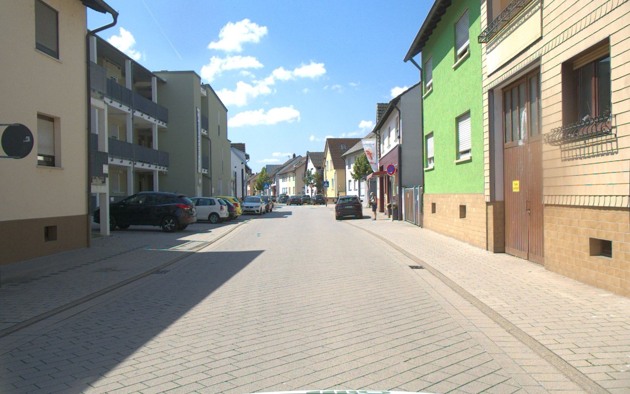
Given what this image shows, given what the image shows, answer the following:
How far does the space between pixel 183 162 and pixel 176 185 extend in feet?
5.61

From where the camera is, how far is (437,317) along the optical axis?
6.80 metres

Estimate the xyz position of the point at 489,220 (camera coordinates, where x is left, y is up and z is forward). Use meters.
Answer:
(-4.41, -0.65, 13.78)

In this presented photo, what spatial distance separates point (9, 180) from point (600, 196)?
12193 mm

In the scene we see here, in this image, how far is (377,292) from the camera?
28.8 feet

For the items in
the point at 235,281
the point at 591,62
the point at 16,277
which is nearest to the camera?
the point at 591,62

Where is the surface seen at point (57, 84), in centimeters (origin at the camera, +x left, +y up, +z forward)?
(719, 285, 1452)

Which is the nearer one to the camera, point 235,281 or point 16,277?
point 235,281

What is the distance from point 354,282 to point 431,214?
12.0m

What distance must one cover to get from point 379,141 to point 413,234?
25.6 m

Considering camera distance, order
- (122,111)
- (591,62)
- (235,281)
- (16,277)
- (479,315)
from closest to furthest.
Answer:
(479,315) < (591,62) < (235,281) < (16,277) < (122,111)

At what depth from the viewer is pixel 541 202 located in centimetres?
1125

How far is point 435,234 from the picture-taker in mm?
19342

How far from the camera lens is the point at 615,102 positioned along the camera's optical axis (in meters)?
7.49

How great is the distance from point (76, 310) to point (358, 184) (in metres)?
61.6

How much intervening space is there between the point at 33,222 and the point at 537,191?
12043 millimetres

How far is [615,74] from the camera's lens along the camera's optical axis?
7.50m

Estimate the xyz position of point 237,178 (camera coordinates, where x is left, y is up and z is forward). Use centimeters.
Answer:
(1023, 178, 6544)

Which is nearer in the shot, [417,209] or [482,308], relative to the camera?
[482,308]

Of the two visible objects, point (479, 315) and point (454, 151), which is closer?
point (479, 315)

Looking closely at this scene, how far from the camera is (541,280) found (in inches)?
357

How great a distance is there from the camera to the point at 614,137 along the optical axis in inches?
299

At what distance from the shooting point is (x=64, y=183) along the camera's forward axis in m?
15.0
